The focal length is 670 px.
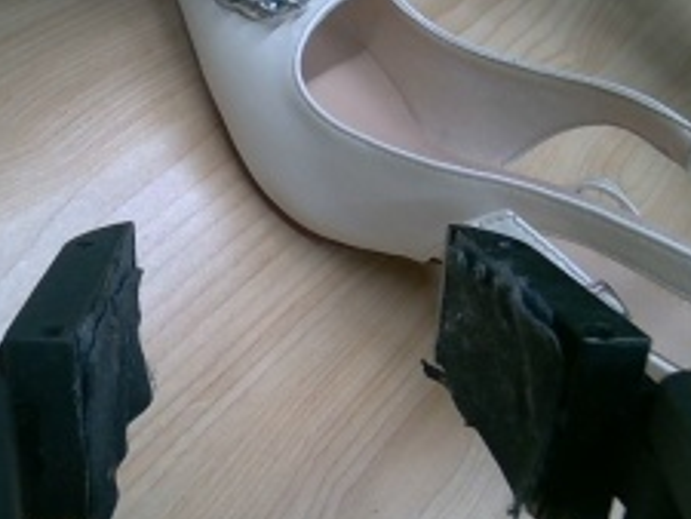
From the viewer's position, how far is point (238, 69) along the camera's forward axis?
0.666 ft

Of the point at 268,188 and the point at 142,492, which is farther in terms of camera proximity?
the point at 268,188

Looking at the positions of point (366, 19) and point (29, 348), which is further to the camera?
point (366, 19)

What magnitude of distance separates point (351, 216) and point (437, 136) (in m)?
0.06

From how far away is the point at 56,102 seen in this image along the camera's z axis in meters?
0.20

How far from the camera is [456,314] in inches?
4.23

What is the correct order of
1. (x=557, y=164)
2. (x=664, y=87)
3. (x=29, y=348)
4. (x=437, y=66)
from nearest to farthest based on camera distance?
(x=29, y=348) < (x=437, y=66) < (x=557, y=164) < (x=664, y=87)

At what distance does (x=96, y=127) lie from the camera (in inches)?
7.82

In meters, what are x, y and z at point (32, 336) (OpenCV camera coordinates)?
(-0.035, 0.009, 0.070)

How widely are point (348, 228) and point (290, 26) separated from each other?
0.06m

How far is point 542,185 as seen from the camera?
0.580 feet

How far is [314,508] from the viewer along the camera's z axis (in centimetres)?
18.7

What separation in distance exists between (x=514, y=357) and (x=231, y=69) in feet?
0.48

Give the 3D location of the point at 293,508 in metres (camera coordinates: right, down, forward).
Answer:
(-0.015, 0.069, 0.183)

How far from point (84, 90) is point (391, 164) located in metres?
0.10

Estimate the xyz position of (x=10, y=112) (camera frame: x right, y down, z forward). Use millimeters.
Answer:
(-100, -44, 186)

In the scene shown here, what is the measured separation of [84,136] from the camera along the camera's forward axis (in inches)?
7.70

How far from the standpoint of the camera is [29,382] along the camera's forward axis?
70mm

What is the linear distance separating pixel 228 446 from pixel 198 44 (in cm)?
12.7

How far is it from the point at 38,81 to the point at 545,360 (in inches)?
6.90

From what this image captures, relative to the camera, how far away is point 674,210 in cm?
33.9

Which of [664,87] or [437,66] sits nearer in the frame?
[437,66]

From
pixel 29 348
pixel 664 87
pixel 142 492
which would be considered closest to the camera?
pixel 29 348
